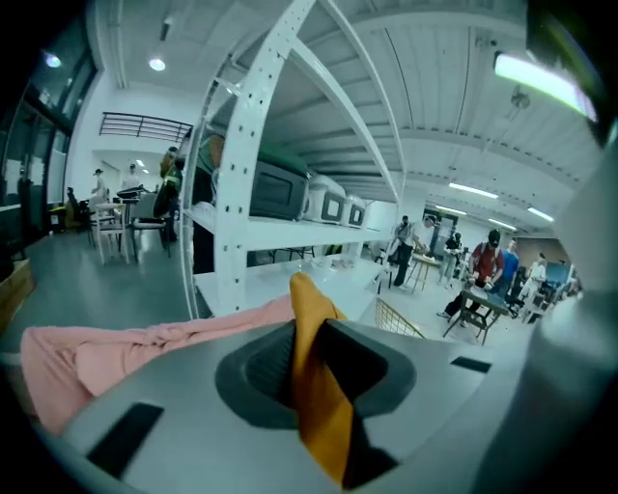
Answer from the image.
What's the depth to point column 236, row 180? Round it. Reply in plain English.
As far as I can tell, point column 236, row 180 is 0.19 m from the camera.
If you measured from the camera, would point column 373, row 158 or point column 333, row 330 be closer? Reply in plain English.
In this photo, of point column 373, row 158 and point column 333, row 330, the one closer to the camera is point column 333, row 330.
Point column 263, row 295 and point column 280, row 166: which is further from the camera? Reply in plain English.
For point column 263, row 295 versus point column 280, row 166, the deeper object is point column 263, row 295.
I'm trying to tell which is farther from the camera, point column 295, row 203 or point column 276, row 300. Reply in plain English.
Of point column 295, row 203 and point column 276, row 300, the one with the larger depth is point column 295, row 203.
